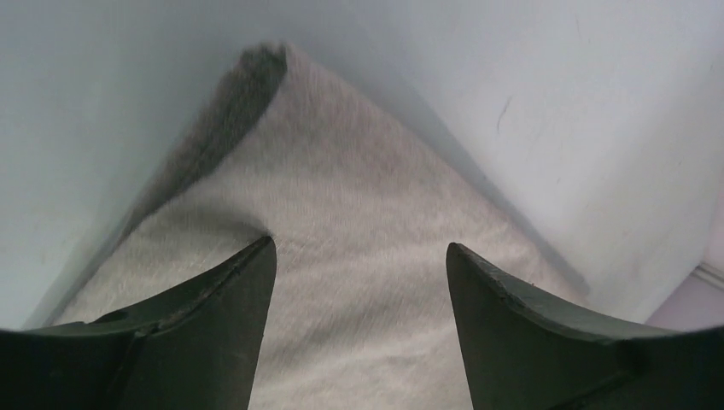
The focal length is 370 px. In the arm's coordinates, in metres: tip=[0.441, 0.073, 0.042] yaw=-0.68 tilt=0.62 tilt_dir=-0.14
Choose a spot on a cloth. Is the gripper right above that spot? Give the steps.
Cloth: pixel (341, 257)
Spot straight below the gripper: (332, 221)
Offset right in the picture ≈ 0.005 m
Offset up in the picture ≈ -0.025 m
Picture right, in the arm's axes = (cos(yaw), sin(yaw)) = (cos(-0.68), sin(-0.68)) = (0.778, -0.629)
Picture up, in the arm's axes = (-sin(yaw), cos(yaw)) = (0.629, 0.778)
Move = offset right × picture right + offset up × picture up = 0.005 × (0.778, -0.629) + (-0.025) × (0.629, 0.778) = (-0.012, -0.023) m
Target = tip + move = (0.441, 0.073) + (-0.012, -0.023) = (0.429, 0.050) m
Length of the move = √((-0.012)² + (-0.023)²) = 0.026 m
Lined up (within 0.02 m)? 0.026 ≥ 0.02, so no
